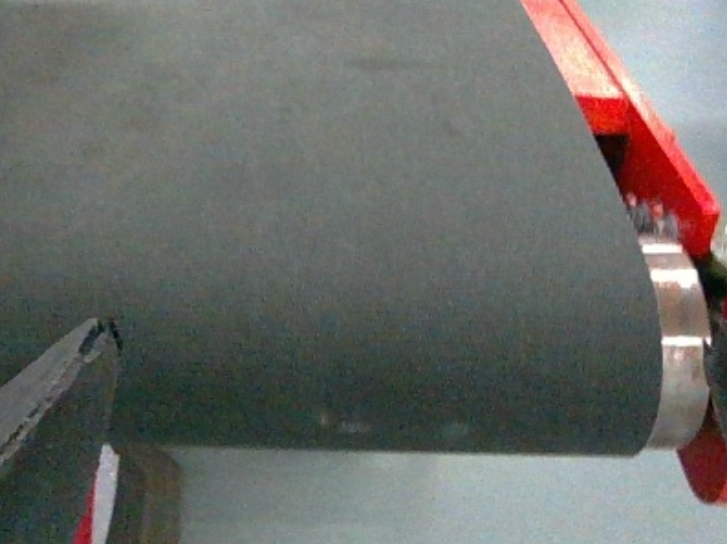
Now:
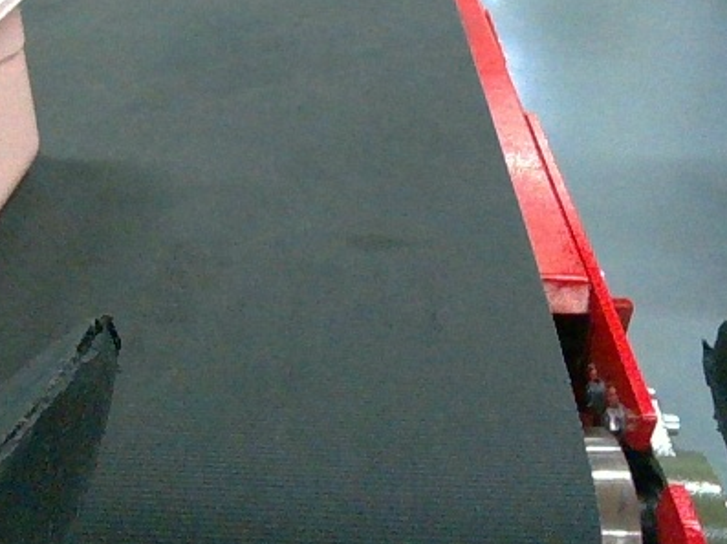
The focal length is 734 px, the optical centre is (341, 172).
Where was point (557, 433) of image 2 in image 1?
[601, 225]
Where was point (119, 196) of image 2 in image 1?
[87, 31]
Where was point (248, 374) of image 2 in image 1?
[226, 170]
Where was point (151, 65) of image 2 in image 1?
out of view
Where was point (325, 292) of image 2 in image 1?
[319, 103]
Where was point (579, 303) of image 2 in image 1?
[617, 119]
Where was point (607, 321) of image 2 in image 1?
[653, 135]
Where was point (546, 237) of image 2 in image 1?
[573, 64]
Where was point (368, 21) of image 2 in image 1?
out of view
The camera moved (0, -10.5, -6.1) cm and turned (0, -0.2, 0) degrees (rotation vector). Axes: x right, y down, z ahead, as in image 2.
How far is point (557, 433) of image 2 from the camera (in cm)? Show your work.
Match in image 1: (601, 225)
Lens distortion: small
Corrected for the turn = (601, 225) rotated by (0, 0.2, 0) degrees = (604, 225)
Disparity in y = 225 - 433 = -208 px
Pixels from centre = 225 - 172 = 53 px
Depth = (focal length · move down - pixels from centre · move ahead) / disparity = (734 · (-10.5) - 53 · (-6.1)) / (-208) = (-7707 - (-323.3)) / (-208) = -7383.7 / (-208) = 35.5 cm
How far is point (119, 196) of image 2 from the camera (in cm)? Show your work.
Match in image 1: (87, 31)
Lens distortion: small
Corrected for the turn = (87, 31) rotated by (0, 0.2, 0) degrees = (90, 31)
Disparity in y = 31 - 196 = -165 px
Pixels from centre = 31 - 172 = -141 px
Depth = (focal length · move down - pixels from centre · move ahead) / disparity = (734 · (-10.5) - (-141) · (-6.1)) / (-165) = (-7707 - 860.1) / (-165) = -8567.1 / (-165) = 51.9 cm
